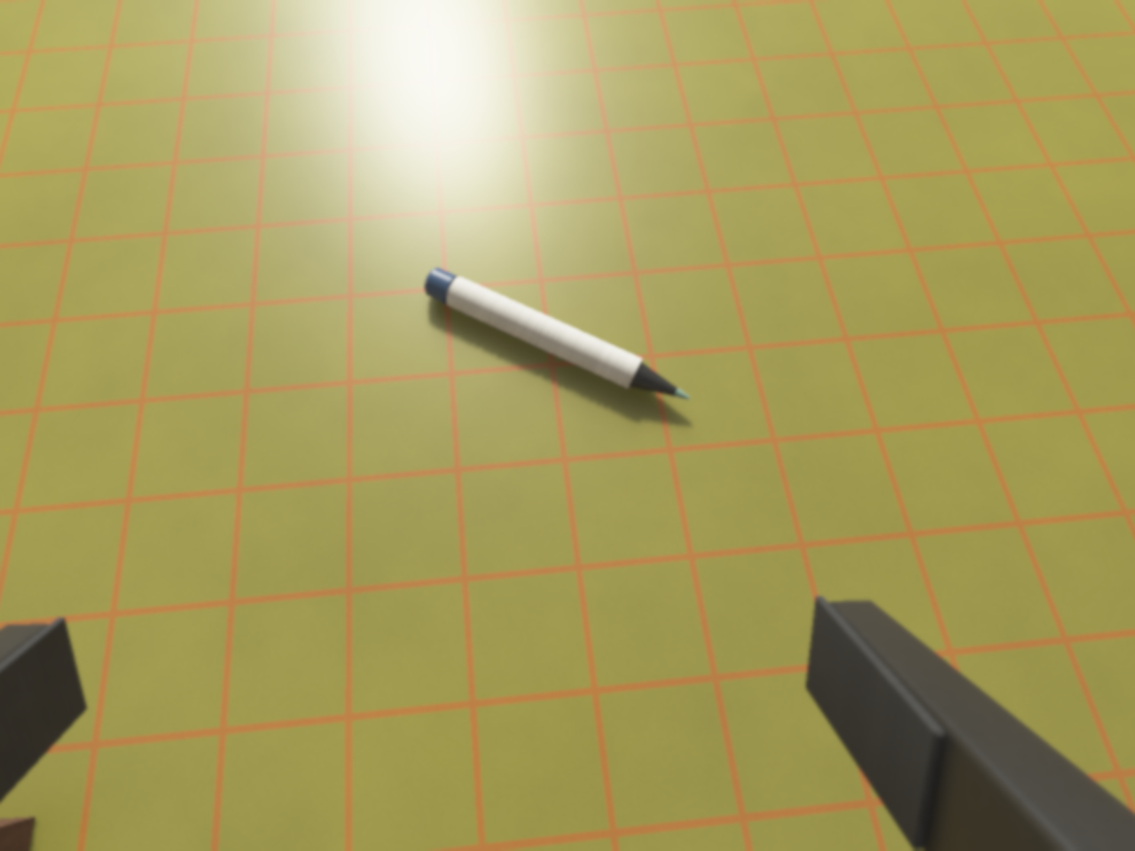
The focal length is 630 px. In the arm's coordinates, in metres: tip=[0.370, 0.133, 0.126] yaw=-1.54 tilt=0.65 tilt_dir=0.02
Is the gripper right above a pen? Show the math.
Pen: pixel (547, 334)
Spot straight below the gripper: (482, 665)
Error right in the picture ≈ 0.020 m
Error up in the picture ≈ 0.091 m
Picture right, in the arm's axes = (cos(yaw), sin(yaw)) = (cos(-1.54), sin(-1.54)) = (0.031, -1.000)
Picture up, in the arm's axes = (-sin(yaw), cos(yaw)) = (1.000, 0.031)
Move = error right * picture right + error up * picture up = 0.020 * (0.031, -1.000) + 0.091 * (1.000, 0.031) = (0.092, -0.017) m
New position = tip + move = (0.370, 0.133) + (0.092, -0.017) = (0.462, 0.116) m
Distance to move = sqrt(0.092^2 + (-0.017)^2) = 0.094 m
Lined up (within 0.02 m)? 0.094 >= 0.02, so no
